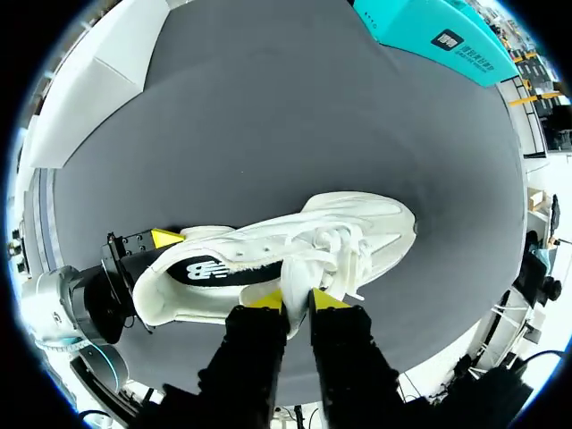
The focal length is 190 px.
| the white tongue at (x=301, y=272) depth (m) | 0.113 |
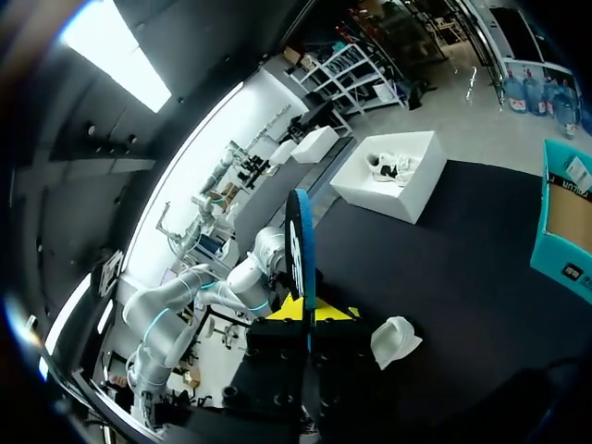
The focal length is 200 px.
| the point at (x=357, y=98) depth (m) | 3.613 |
